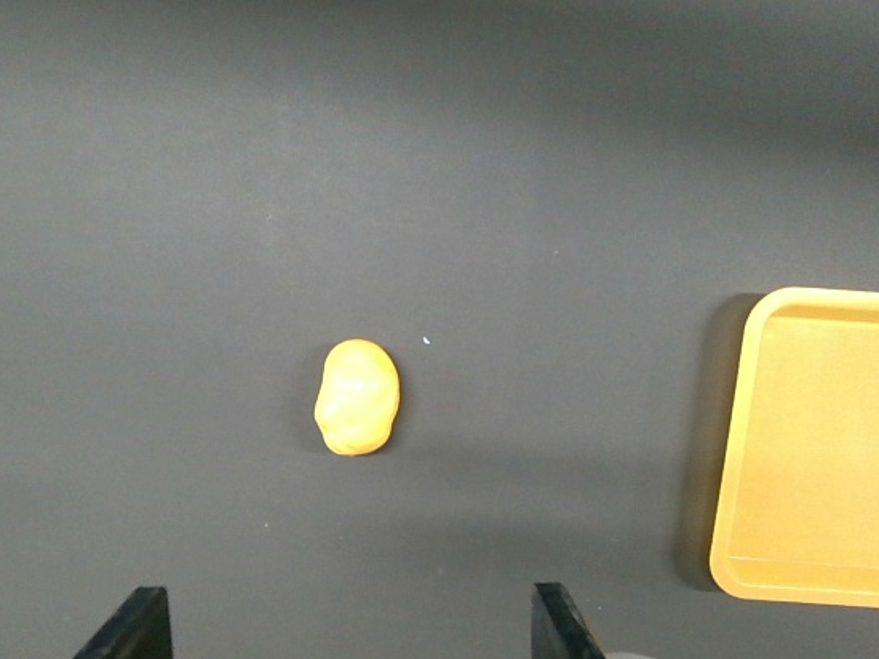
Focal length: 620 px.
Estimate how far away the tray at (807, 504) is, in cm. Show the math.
Actual size ≈ 26.0 cm
Edges: (802, 600), (822, 291)
Size in the image = sqrt((822 - 802)^2 + (600 - 291)^2) = 310 px
Distance from the camera = focal length * actual size / size in the image = 620 * 26.0 / 310 = 52.0 cm
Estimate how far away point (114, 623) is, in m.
0.131
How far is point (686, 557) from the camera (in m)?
0.543
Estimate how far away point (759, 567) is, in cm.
53.4
